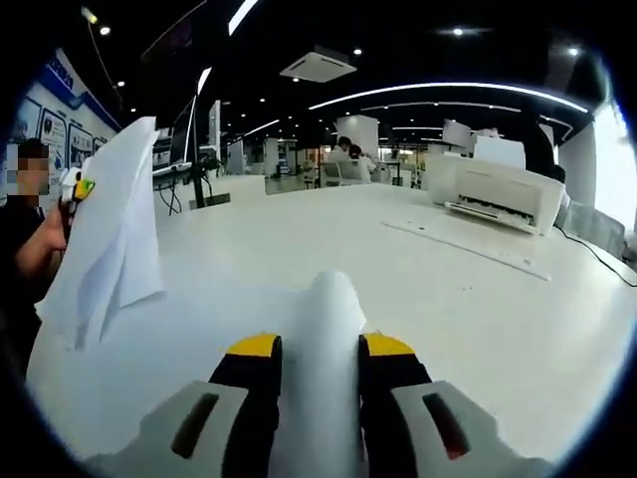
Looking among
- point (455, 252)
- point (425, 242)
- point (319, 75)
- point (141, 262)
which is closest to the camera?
point (141, 262)

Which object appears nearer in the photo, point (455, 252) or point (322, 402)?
point (322, 402)

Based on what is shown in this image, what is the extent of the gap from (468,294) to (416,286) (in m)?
0.054

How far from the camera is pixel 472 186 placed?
45.5 centimetres

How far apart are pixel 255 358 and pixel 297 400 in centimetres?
2.9

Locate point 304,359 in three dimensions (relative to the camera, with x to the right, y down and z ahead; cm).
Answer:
(-0.8, 6.0, 9.6)

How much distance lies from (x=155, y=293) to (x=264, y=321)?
126 millimetres

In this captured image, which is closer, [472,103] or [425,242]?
[425,242]

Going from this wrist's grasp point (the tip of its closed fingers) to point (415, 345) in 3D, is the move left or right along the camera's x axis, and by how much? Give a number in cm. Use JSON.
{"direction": "right", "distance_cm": 5.1}

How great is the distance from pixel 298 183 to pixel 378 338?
17.088 feet

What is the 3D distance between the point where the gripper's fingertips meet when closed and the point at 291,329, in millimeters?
31

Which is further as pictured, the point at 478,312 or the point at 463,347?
the point at 478,312

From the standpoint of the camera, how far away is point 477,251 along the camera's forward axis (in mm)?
242

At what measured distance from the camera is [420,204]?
56.2 centimetres

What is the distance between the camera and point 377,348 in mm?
89

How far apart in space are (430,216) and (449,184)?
0.174 meters

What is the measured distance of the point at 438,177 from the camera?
1.688 feet

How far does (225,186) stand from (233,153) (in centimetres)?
236.5

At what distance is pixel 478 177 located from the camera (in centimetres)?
42.5

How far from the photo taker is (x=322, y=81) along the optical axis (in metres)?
2.985

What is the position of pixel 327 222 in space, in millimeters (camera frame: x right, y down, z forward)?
(16, -36, 381)

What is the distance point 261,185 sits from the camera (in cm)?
203.4

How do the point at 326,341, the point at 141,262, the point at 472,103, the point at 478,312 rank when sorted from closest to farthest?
the point at 326,341
the point at 478,312
the point at 141,262
the point at 472,103

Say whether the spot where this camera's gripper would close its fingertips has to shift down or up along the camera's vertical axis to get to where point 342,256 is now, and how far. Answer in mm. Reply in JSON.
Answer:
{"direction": "up", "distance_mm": 39}

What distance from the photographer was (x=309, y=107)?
466.1 centimetres

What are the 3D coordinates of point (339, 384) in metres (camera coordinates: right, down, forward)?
(0.009, 0.063, 0.078)

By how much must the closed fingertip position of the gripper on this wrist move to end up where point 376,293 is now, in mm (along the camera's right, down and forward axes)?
(38, -12, 45)
